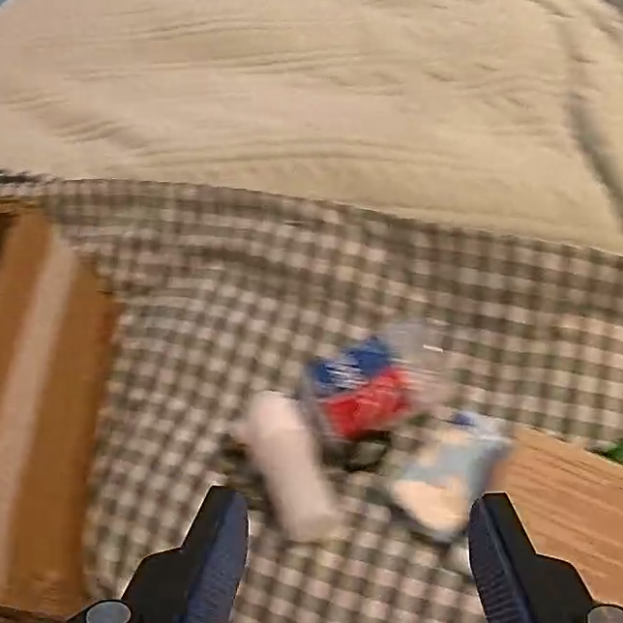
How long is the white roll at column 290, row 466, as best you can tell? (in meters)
0.097 m.
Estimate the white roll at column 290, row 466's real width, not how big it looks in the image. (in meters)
Maybe 0.038 m.
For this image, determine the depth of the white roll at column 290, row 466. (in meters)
It's about 0.346 m away.
